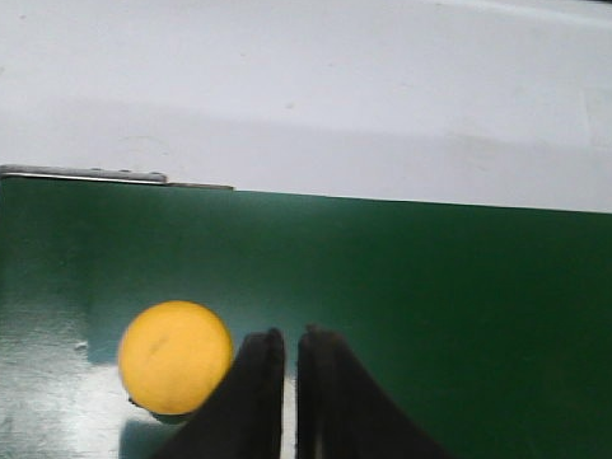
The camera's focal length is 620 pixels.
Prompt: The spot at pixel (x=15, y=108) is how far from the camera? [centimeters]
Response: 37.2 centimeters.

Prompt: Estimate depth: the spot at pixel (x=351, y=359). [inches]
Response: 4.2 inches.

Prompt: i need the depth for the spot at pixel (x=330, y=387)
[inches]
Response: 3.8 inches.

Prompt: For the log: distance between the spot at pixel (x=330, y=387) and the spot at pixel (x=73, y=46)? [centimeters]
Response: 36.1 centimeters.

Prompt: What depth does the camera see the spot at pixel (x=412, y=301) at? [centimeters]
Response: 31.2 centimeters.

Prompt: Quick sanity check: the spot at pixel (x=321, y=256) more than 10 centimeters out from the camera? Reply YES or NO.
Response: YES.

